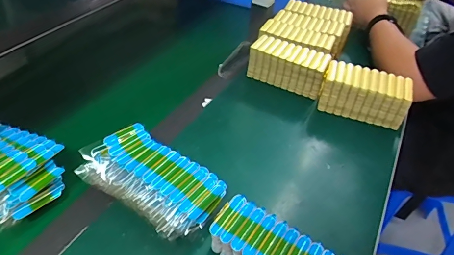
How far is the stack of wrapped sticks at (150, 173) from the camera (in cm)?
49.0
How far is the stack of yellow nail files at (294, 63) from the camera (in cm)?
76.0
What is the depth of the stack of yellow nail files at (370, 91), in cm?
70.1
